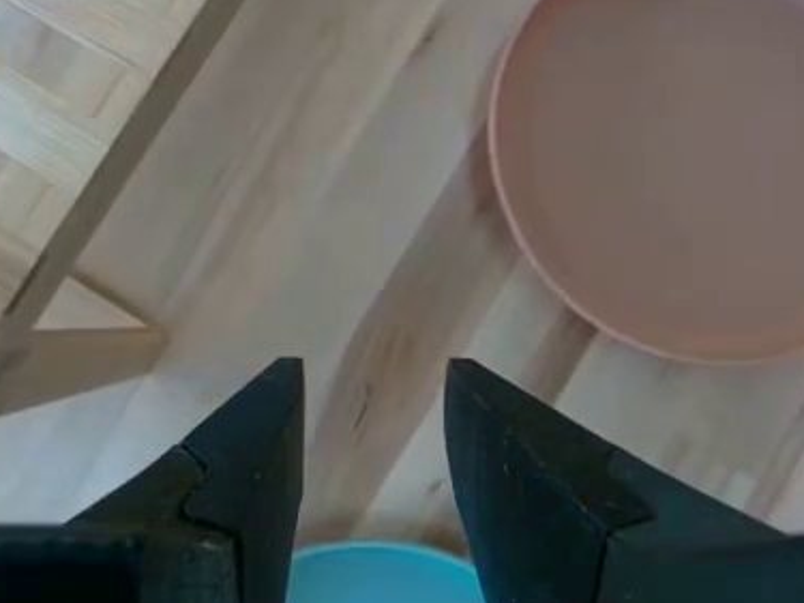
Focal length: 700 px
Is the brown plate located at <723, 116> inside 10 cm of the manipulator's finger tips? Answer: no
